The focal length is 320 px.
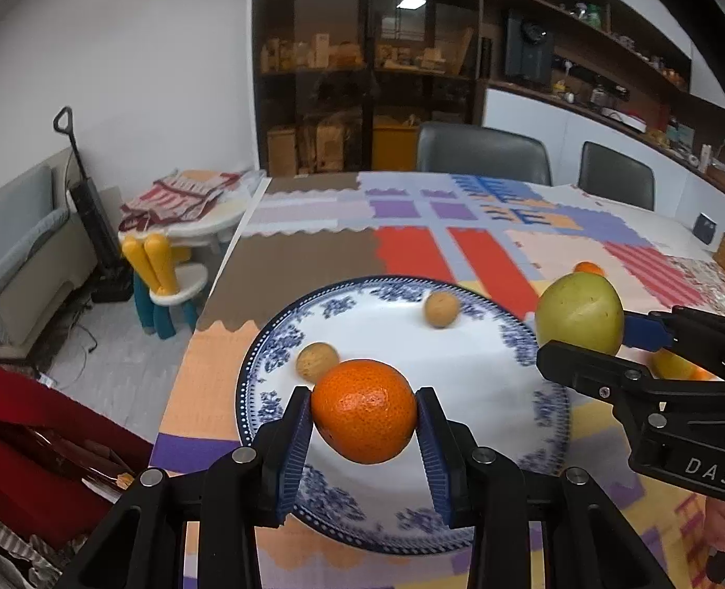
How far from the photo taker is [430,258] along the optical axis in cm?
33.6

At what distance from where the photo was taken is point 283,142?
114.2 centimetres

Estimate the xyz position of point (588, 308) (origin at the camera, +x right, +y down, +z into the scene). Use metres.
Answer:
(0.096, 0.005, 0.111)

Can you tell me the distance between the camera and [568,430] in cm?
15.5

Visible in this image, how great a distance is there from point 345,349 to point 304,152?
1.193 meters

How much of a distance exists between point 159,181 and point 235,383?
56.56 inches

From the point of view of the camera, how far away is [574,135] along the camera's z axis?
1002 mm

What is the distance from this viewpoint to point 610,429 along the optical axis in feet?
0.539

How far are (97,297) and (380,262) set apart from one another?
1.851 meters

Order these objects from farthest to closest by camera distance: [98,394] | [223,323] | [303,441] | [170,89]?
1. [170,89]
2. [98,394]
3. [223,323]
4. [303,441]

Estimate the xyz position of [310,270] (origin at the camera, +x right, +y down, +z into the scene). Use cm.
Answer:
(-5.1, -2.4, 31.2)

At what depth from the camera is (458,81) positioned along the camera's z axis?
1014mm

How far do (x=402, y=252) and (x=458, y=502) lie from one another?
0.983 feet

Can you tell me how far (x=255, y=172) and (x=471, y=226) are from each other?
949mm

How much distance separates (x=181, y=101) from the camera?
3.715 ft

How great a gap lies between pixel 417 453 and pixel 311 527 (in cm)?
7.2

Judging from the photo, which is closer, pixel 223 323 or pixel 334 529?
pixel 334 529

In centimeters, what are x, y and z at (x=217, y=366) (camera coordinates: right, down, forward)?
(-10.4, 5.0, 20.8)

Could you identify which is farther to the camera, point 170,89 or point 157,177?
point 157,177

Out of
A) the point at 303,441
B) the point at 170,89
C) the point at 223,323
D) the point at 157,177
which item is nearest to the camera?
the point at 303,441

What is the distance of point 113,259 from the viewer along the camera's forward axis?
138.5 cm

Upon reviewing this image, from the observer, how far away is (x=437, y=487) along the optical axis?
7.3 cm

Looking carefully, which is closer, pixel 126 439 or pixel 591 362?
pixel 591 362
